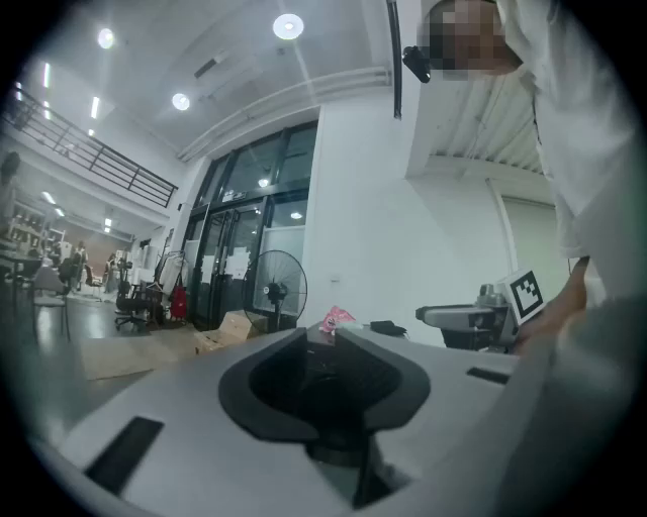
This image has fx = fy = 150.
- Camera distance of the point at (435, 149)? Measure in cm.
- 135.2 centimeters
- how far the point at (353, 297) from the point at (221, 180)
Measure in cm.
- 434.0 centimeters
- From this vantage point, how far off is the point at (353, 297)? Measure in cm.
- 147.6 centimeters
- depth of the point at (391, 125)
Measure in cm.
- 181.2 centimeters
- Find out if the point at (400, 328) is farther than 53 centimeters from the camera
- yes
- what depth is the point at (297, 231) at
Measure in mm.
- 2268 millimeters
